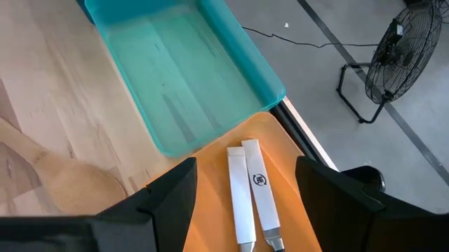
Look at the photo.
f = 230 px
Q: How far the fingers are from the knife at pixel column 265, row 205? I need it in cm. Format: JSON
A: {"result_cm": 21.9}
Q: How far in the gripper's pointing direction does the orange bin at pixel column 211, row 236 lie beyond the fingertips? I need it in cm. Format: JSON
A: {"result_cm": 12.5}
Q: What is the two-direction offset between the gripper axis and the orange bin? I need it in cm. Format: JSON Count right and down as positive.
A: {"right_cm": -3.3, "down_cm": 17.7}
